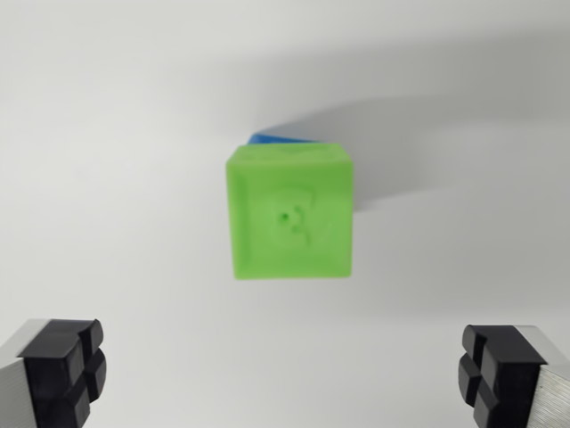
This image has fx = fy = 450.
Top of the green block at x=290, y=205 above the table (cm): 10.4
